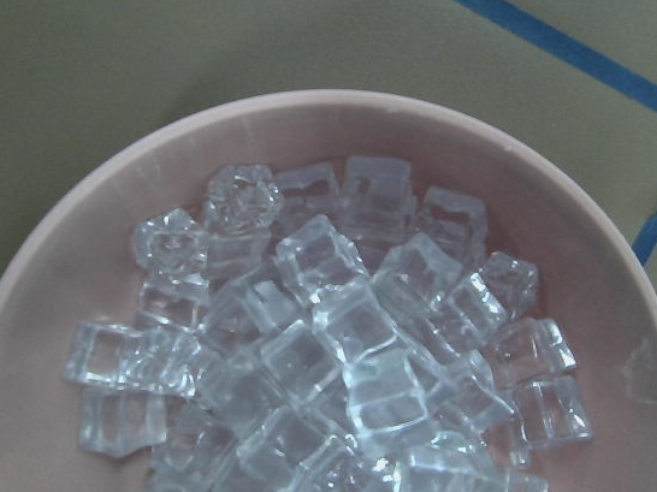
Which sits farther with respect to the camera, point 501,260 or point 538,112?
point 538,112

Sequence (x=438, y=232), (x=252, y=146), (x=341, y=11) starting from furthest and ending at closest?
(x=341, y=11) > (x=438, y=232) > (x=252, y=146)

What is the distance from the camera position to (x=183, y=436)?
0.655 ft

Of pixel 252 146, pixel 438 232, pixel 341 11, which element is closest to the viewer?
pixel 252 146

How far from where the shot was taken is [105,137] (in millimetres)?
238

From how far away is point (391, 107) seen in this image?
0.464 ft

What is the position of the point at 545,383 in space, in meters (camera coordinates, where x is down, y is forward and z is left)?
(0.049, 0.197, -0.078)

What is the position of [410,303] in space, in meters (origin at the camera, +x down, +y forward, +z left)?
(0.020, 0.188, -0.028)

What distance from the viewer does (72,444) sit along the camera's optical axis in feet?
0.637

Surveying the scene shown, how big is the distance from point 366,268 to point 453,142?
0.185 feet

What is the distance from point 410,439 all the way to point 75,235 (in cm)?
12.2

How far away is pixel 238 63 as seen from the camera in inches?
9.21

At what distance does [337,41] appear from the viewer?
233 mm

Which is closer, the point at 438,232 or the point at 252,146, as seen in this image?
the point at 252,146

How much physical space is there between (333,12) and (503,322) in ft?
0.468

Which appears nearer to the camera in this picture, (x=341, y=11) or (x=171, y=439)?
(x=171, y=439)

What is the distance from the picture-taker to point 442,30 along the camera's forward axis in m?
0.233

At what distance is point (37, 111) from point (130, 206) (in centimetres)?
10.0

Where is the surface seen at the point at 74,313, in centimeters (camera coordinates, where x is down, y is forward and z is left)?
(2.2, 18.3, 8.2)

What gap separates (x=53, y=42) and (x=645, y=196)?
0.861 ft

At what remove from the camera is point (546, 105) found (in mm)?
237

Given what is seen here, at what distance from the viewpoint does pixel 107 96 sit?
235mm

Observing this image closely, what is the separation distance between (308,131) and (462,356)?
94mm
